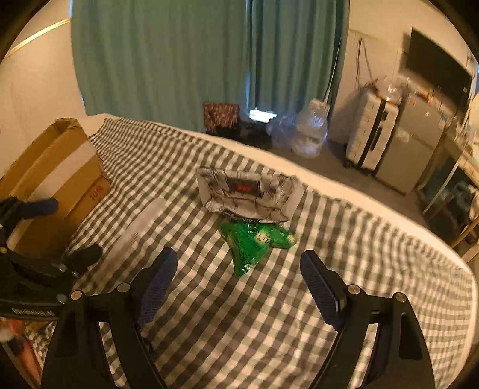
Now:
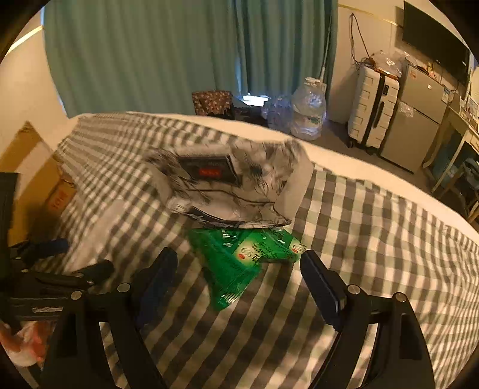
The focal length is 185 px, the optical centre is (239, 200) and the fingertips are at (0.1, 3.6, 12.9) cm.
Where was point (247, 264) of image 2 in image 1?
[261, 244]
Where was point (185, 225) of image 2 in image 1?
[218, 220]
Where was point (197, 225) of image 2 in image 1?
[227, 220]
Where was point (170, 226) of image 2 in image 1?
[205, 221]
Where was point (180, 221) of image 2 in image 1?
[213, 218]
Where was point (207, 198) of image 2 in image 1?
[236, 203]
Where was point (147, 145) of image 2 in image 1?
[181, 158]
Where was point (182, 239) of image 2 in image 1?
[215, 230]
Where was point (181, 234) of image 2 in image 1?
[214, 226]
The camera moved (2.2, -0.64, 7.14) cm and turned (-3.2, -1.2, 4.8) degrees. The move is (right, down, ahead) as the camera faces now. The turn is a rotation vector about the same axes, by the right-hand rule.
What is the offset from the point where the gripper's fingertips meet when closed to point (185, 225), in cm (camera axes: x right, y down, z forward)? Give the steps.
Match in image 1: (218, 220)
Lens distortion: small
Without the rotation = (218, 220) rotated by (3.2, 1.2, -4.8) degrees = (223, 211)
Shift in x = 223 − 185 = 38 px
Pixels from centre = 223 − 239 = -16 px
Depth = (focal length × move right − pixels from centre × move ahead) ÷ shift = (185 × 2.2 − (-16) × 7.14) ÷ 38 = (407 − (-114.24)) ÷ 38 = 521.24 ÷ 38 = 13.7 cm
Right of the camera = (x − centre x) × depth ÷ focal length = (185 − 239) × 13.7 ÷ 185 = -4.0 cm
Down from the camera = (y − centre y) × depth ÷ focal length = (225 − 200) × 13.7 ÷ 185 = 1.9 cm
Offset = (right, down, depth) − fingertips = (-4.0, 1.9, 13.7) − (0.1, 3.6, 12.9) = (-4.1, -1.7, 0.8) cm
Between the fingers? maybe
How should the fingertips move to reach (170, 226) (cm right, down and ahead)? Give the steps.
Match in image 1: (205, 221)
Lens distortion: too large to triangulate
Depth ≈ 14.1 cm
Right of the camera ≈ -5.6 cm
Down from the camera ≈ 2.1 cm
Offset = (right, down, depth) − fingertips = (-5.6, 2.1, 14.1) − (0.1, 3.6, 12.9) = (-5.7, -1.5, 1.2) cm
Between the fingers? no
